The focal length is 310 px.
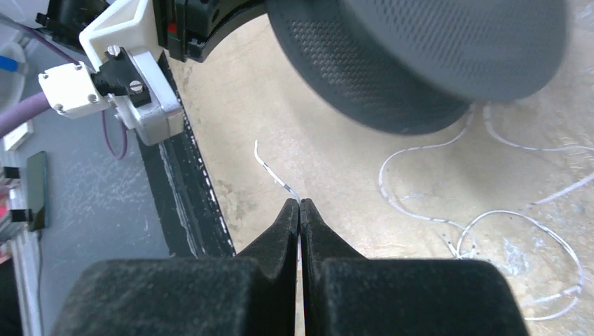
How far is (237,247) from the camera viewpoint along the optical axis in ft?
1.325

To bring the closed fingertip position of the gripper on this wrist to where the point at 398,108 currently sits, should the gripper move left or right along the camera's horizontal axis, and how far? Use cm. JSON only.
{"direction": "right", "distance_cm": 5.4}

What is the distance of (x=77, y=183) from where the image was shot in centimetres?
58.3

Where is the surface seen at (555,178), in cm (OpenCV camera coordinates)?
(21.4, 0.4, 25.4)

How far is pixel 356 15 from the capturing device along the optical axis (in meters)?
0.135

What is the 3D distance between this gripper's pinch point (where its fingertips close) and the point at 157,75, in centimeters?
9.6

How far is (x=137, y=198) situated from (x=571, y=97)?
56.3 cm

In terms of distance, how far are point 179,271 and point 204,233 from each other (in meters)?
0.419

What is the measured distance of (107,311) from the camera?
0.102 ft

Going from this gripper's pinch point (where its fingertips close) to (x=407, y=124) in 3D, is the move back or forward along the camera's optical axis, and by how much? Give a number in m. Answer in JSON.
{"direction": "forward", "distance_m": 0.019}

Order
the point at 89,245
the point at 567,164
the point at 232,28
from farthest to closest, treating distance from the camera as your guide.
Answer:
the point at 89,245 > the point at 567,164 > the point at 232,28

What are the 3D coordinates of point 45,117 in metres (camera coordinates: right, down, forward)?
(-0.566, -0.122, 0.663)

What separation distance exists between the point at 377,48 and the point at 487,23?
0.069m

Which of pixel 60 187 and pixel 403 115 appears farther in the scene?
pixel 60 187

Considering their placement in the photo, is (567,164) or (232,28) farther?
(567,164)

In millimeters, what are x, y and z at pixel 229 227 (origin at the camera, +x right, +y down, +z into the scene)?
(-99, 73, 412)

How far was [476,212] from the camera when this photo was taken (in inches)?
11.00

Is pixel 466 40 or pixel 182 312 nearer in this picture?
pixel 182 312

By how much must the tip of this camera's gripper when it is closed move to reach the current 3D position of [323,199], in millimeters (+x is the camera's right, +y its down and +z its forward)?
(25, 15, 202)

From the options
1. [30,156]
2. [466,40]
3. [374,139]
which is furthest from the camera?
[30,156]

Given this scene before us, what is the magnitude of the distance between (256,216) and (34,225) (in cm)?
56.5

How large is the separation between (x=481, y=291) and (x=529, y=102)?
0.306m

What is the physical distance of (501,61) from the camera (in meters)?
0.164

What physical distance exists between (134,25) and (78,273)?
0.593 m

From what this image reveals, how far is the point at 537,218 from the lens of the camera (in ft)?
0.847

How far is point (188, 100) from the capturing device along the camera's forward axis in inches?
18.41

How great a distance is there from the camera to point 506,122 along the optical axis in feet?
0.897
